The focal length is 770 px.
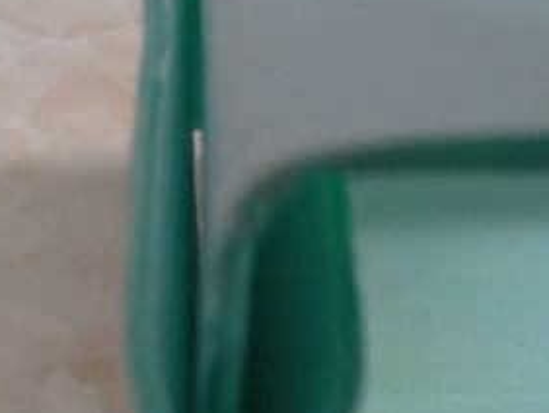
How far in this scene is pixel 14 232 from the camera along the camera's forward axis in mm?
183

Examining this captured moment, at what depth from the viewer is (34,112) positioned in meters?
0.209

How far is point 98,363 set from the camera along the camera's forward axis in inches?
6.53

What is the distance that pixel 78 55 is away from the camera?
22.6 cm

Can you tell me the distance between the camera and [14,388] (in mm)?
158

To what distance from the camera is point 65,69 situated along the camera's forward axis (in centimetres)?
22.1

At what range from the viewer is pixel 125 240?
187 mm

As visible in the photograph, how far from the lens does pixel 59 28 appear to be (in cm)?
23.2

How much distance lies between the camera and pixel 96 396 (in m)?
0.161
